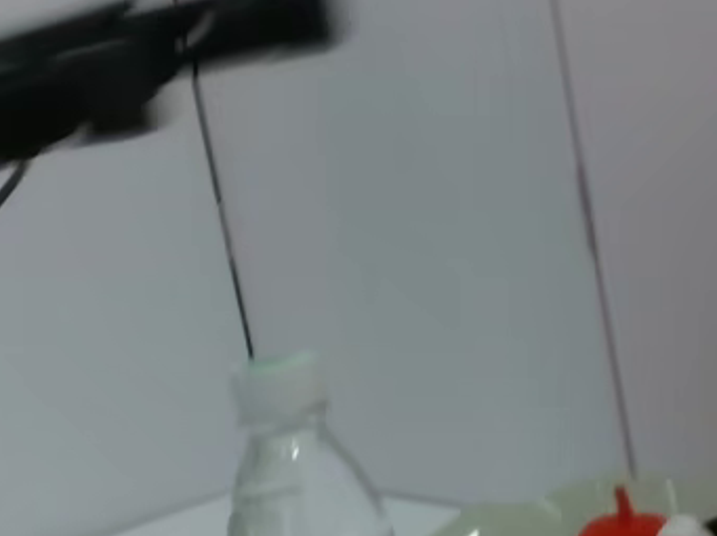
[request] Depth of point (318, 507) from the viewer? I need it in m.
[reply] It's about 0.418 m away.
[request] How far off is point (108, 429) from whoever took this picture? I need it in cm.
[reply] Its depth is about 96.0 cm.
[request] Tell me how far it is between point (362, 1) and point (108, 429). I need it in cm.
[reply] ~37.6 cm
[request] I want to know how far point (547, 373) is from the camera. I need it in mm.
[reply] It's about 761 mm away.
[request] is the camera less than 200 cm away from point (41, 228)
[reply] yes
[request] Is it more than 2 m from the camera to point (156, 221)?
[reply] no
